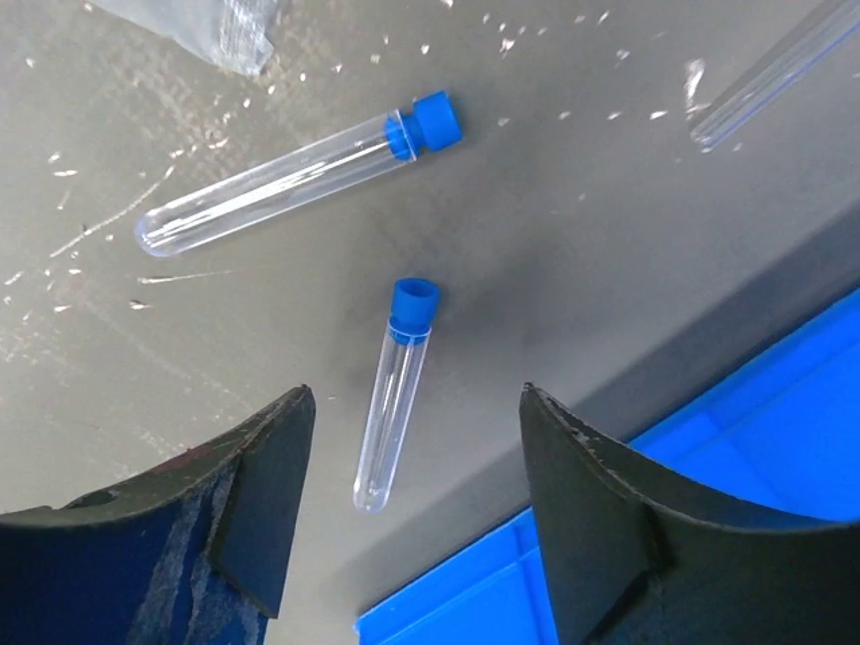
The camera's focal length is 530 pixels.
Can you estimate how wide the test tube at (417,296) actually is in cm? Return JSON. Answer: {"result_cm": 1.3}
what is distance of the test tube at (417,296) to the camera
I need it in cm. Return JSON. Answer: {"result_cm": 14.7}
